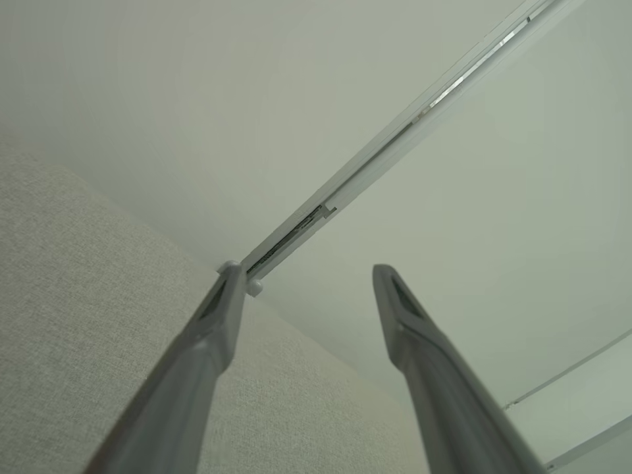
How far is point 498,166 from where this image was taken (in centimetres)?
74.0

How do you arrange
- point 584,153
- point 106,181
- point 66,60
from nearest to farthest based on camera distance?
point 66,60
point 106,181
point 584,153

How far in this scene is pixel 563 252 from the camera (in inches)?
34.46

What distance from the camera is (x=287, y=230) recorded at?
0.764 m

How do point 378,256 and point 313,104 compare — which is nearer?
point 313,104

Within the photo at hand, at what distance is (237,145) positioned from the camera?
657 millimetres

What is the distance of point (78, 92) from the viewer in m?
0.573

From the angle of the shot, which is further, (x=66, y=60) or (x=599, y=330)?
(x=599, y=330)

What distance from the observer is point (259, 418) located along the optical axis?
29.4 cm

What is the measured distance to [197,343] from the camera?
7.5cm

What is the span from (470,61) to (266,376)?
2.237 ft

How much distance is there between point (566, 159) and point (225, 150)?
779mm

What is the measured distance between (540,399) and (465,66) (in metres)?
1.179

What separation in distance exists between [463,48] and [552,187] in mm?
410

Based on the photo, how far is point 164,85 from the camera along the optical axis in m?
0.590

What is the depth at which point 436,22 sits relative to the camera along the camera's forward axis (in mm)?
606

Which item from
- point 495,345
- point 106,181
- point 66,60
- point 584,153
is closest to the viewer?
point 66,60

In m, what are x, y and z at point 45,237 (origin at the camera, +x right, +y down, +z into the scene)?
(-0.223, 0.000, 0.259)

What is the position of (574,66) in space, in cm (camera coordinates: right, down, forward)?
(53.7, -35.5, 66.0)

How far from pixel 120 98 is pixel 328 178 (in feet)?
1.391

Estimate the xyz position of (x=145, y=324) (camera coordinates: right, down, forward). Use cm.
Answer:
(-14.7, 7.6, 27.3)

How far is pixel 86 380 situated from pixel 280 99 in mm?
563
